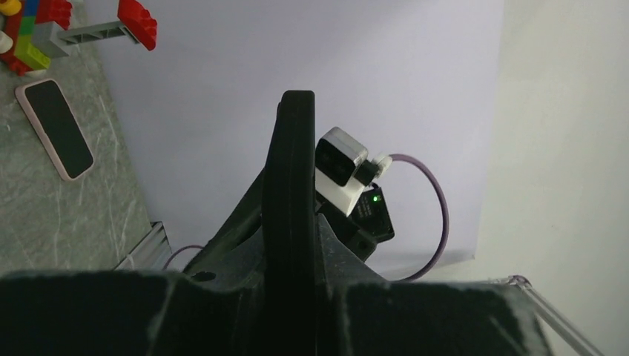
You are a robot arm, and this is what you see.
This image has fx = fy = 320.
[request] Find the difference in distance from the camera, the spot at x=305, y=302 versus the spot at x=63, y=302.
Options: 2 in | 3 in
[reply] 2 in
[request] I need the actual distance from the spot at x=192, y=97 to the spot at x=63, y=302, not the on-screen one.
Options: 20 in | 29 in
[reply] 29 in
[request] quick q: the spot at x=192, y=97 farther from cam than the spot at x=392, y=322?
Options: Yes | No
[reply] Yes
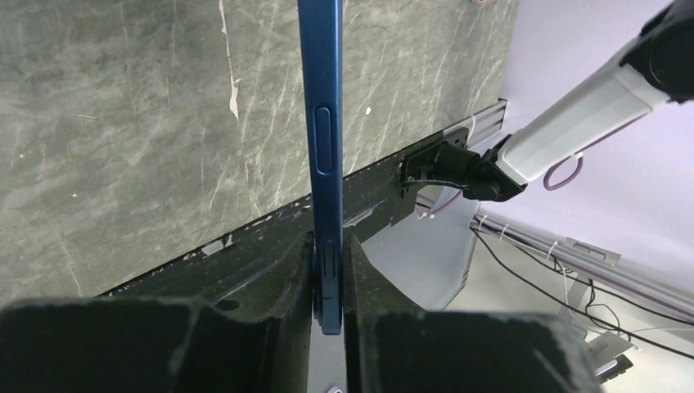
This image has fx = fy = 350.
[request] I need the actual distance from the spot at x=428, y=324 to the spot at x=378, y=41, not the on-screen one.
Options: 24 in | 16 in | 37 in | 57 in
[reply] 16 in
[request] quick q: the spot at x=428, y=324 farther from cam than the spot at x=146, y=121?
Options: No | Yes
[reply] No
